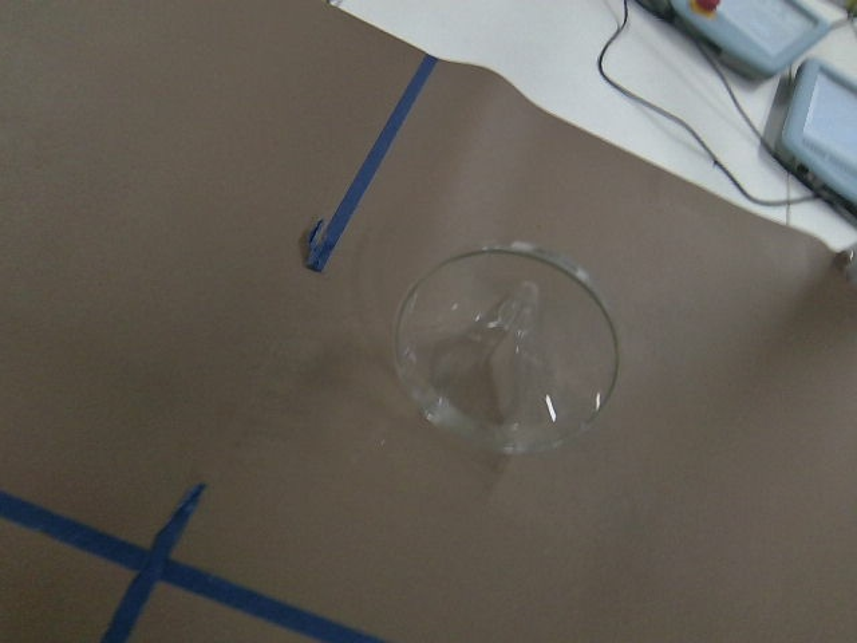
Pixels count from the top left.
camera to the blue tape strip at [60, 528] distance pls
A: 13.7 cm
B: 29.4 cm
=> B: 29.4 cm
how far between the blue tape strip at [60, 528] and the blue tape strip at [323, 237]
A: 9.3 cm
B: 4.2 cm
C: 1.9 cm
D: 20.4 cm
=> D: 20.4 cm
